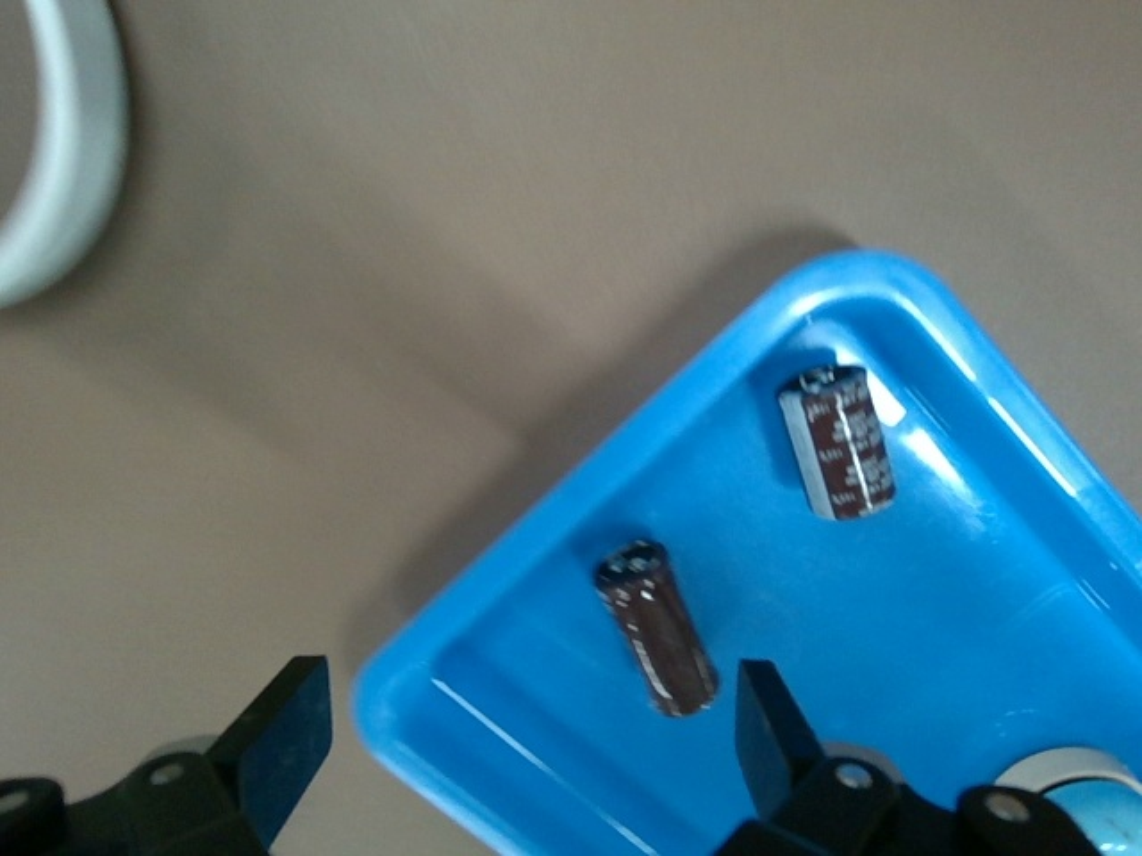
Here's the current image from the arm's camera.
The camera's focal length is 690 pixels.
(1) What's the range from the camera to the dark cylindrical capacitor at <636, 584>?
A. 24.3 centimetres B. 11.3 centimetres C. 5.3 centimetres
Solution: A.
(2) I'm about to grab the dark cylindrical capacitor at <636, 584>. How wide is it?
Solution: 2.4 centimetres
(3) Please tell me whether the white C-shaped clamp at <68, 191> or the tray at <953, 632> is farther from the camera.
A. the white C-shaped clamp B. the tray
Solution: B.
